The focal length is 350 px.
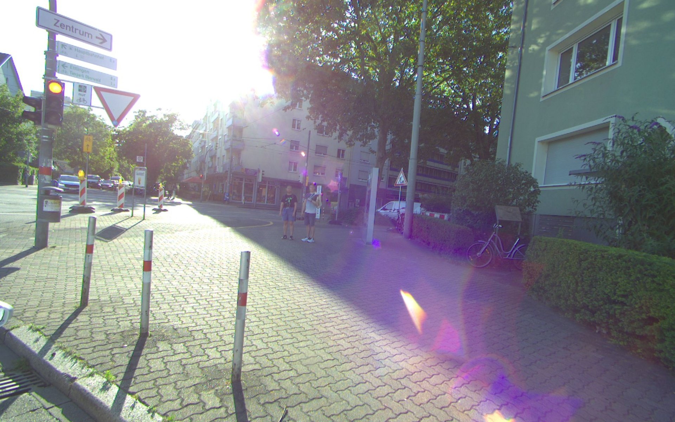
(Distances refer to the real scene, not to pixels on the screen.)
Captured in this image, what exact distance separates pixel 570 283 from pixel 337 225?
50.7ft

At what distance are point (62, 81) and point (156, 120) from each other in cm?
4082

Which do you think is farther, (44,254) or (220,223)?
(220,223)

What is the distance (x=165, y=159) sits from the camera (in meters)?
40.5

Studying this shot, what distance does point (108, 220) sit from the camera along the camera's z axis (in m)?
11.5

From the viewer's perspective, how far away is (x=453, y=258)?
8917 mm

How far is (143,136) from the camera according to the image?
1636 inches

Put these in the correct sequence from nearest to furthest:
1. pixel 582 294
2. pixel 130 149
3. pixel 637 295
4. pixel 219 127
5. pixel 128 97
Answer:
pixel 637 295 < pixel 582 294 < pixel 128 97 < pixel 130 149 < pixel 219 127

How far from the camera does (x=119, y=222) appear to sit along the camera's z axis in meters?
11.3

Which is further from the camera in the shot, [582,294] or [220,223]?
[220,223]

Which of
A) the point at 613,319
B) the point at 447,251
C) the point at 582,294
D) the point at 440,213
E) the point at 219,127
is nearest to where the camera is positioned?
the point at 613,319

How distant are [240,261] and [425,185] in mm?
60188

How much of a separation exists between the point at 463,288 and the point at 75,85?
27.4 feet

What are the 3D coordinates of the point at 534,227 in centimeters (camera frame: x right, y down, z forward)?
(504, 18, 894)

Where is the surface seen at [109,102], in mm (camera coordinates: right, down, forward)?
(-4606, -2275, 6967)

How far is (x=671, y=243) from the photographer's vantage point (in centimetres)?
446

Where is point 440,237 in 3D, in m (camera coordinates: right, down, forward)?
(2.86, 0.46, 9.79)

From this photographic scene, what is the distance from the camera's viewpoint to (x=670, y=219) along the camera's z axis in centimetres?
462

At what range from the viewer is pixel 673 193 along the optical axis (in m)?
4.50

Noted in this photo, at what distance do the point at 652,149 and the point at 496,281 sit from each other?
135 inches

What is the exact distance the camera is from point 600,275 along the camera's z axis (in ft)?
13.9

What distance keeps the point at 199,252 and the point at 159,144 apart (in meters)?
44.0

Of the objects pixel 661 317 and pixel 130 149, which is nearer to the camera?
pixel 661 317
